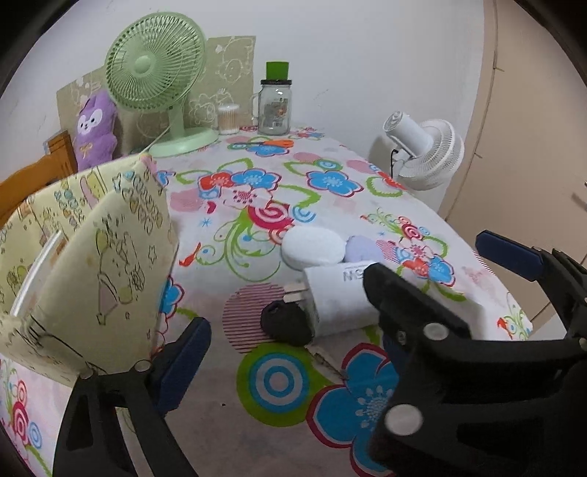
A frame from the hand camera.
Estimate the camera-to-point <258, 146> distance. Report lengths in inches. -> about 16.4 inches
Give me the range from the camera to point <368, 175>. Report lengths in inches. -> about 13.6 inches
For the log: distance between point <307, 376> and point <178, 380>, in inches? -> about 3.3 inches
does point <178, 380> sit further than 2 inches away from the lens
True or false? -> true
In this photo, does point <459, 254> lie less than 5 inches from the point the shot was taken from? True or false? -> false
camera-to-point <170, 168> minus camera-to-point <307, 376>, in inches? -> about 8.3 inches
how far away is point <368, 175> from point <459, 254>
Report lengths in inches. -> about 7.8 inches
